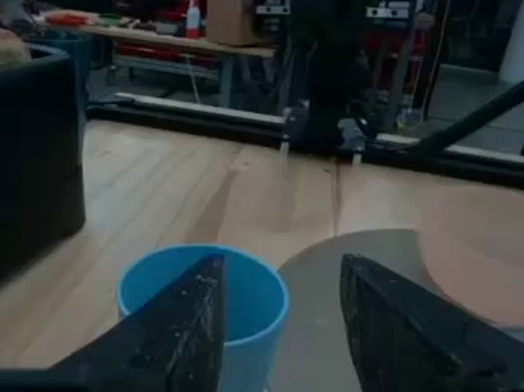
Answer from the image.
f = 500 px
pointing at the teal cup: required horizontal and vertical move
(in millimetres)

4 left; 81 down

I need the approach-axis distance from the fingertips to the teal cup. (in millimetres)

123

